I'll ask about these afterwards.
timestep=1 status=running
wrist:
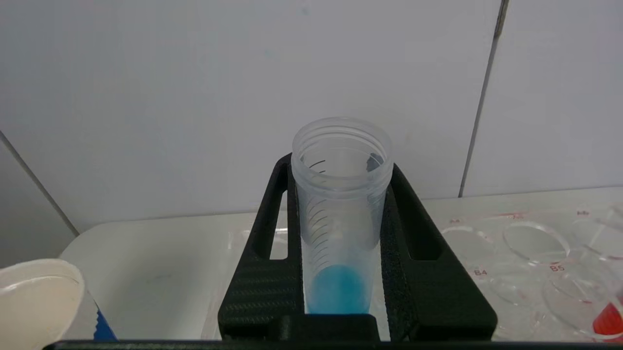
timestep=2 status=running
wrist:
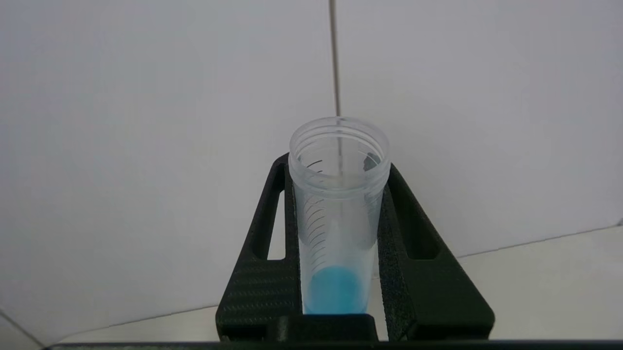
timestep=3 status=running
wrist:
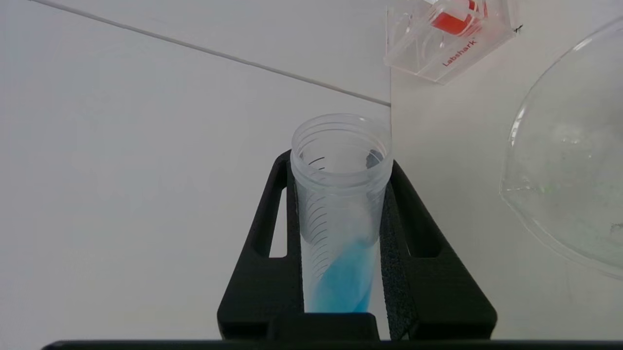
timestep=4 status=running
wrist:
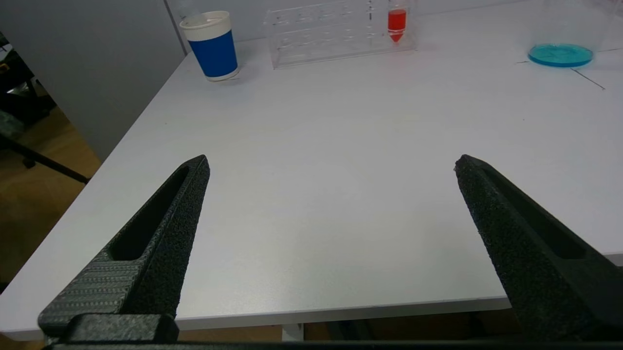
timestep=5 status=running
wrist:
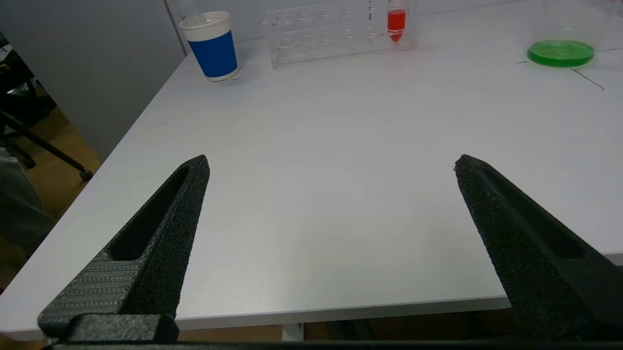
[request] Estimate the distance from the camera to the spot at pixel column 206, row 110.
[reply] about 18.0 in
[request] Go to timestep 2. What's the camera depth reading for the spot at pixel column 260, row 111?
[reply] about 10.8 in
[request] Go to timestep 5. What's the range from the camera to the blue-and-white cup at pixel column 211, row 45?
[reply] about 19.1 in
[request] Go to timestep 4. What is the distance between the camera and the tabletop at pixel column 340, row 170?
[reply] about 12.5 in
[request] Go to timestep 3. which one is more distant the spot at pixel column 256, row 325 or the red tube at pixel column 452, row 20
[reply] the red tube at pixel column 452, row 20
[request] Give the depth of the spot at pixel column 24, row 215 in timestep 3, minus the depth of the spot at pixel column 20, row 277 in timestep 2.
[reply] -4.5 in
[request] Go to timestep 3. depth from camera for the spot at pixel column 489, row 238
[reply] about 10.4 in
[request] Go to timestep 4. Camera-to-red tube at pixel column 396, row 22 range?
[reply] about 19.5 in
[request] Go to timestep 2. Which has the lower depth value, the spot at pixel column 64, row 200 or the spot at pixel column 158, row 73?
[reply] the spot at pixel column 158, row 73
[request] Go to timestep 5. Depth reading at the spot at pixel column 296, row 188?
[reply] about 12.1 in
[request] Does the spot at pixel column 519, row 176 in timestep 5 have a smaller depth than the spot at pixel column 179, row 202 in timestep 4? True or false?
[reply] false
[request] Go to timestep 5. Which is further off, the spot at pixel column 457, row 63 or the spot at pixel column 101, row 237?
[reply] the spot at pixel column 457, row 63
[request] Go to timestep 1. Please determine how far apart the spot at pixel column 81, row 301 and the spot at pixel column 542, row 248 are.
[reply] about 13.1 in
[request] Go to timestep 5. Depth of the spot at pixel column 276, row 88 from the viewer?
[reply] about 18.8 in
